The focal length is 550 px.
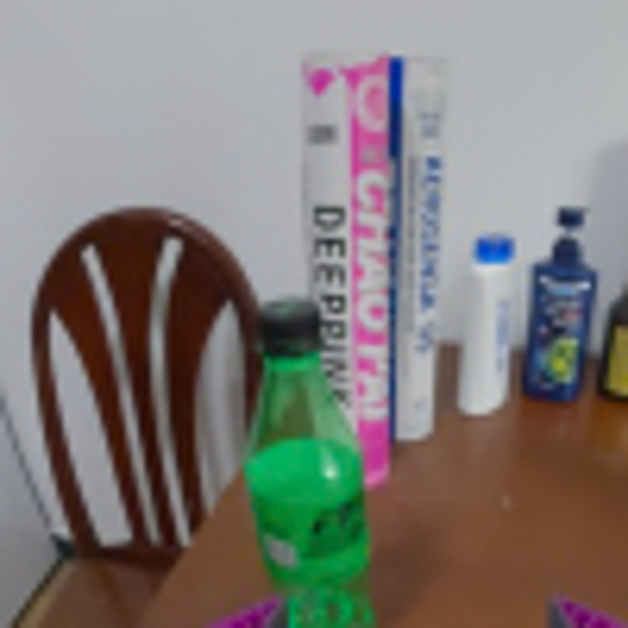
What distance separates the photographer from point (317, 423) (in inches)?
10.29

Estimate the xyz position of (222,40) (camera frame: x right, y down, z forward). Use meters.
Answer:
(-0.161, -0.433, 0.784)

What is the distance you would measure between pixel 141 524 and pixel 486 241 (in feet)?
2.410

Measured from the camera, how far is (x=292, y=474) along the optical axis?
260mm

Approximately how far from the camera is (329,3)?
0.722m

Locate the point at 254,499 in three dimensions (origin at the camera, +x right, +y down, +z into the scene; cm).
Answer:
(-3.3, 9.4, 27.3)

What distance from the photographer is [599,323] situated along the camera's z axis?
2.448ft

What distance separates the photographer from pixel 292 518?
263 mm

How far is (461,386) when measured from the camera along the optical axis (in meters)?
0.628

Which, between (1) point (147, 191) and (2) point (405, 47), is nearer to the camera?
(2) point (405, 47)

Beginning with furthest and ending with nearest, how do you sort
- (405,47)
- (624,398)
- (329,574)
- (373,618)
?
(405,47), (624,398), (373,618), (329,574)

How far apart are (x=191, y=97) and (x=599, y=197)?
643 mm

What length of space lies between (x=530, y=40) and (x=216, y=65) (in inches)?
18.39

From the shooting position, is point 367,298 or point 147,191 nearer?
point 367,298

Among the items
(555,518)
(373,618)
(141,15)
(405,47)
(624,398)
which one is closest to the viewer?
(373,618)

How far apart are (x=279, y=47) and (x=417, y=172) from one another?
425 millimetres

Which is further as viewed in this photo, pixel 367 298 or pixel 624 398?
pixel 624 398

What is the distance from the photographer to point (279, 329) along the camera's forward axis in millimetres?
250

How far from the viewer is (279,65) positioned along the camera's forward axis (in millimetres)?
775

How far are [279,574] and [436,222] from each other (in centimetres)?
35.1

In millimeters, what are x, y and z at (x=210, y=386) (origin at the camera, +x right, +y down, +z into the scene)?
(-193, 126, 996)

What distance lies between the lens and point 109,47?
83.2 centimetres

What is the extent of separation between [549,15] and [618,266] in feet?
1.281
